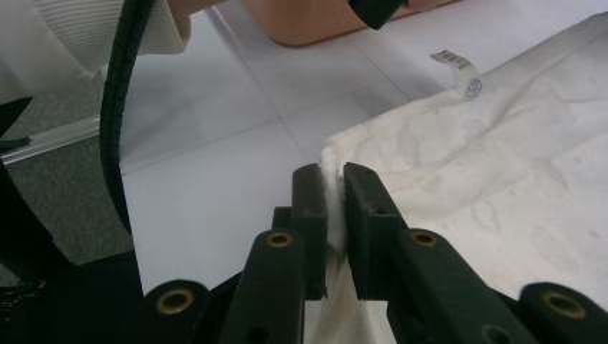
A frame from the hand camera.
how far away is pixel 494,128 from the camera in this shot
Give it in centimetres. 19.8
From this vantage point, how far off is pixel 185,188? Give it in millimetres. 188
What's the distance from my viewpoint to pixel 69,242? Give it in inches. 33.8
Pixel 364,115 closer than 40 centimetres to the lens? yes
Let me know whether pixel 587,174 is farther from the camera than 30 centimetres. no
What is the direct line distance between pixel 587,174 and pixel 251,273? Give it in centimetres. 22.2
